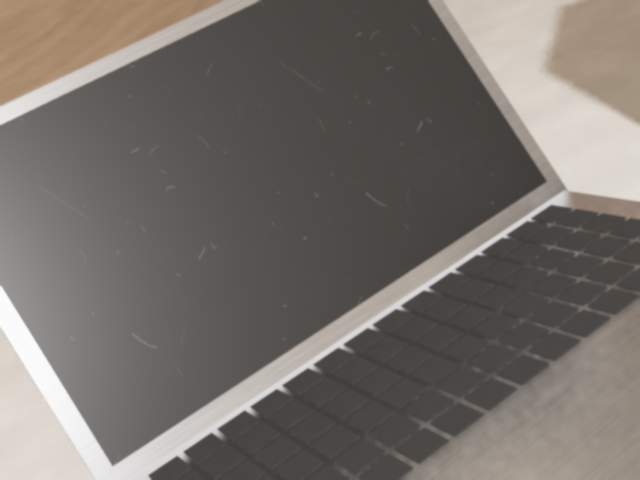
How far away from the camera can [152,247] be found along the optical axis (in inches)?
19.12

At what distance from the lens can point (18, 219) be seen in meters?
0.469

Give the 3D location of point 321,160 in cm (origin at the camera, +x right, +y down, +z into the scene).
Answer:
(0.1, -4.2, 52.5)

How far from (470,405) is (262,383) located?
0.117m

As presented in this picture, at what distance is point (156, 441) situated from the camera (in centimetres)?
46.4

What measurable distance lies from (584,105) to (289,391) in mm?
356

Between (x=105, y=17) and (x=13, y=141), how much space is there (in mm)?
553

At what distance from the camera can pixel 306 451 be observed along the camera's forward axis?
42.3 cm

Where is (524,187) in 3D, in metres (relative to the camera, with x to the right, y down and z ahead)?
(0.115, -0.029, 0.559)

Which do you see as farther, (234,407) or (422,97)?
(422,97)

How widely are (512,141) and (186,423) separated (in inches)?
9.54

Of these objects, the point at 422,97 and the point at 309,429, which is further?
the point at 422,97

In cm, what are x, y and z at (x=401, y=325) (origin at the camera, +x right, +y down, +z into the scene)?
(4.0, 4.2, 49.4)

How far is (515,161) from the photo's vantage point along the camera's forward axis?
562 mm

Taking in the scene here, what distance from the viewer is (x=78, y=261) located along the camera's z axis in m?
0.473

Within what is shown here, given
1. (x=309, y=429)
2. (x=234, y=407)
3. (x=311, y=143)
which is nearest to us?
(x=309, y=429)

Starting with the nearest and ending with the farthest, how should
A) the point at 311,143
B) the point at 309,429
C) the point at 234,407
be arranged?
the point at 309,429 → the point at 234,407 → the point at 311,143

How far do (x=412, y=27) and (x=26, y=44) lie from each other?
1.475ft

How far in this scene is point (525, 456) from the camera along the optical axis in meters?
0.370

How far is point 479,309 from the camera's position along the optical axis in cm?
47.8

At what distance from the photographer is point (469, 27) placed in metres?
1.048

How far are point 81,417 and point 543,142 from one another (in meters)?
0.374
